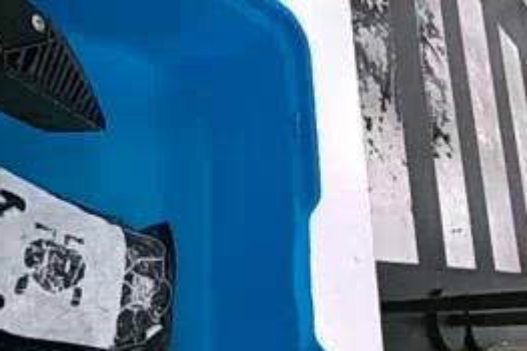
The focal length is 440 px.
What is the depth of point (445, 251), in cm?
231.2
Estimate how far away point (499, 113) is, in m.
3.390
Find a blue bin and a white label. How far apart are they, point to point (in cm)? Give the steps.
Blue bin: at (201, 161), depth ≈ 28.5 cm
White label: at (35, 285), depth ≈ 16.3 cm
Gap across the image ≈ 8.3 cm
Depth gap = 28.5 - 16.3 = 12.2 cm
Straight-line distance = sqrt(gap across the image^2 + depth gap^2) = sqrt(8.3^2 + 12.2^2) = 14.8 cm
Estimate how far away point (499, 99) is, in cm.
344.7
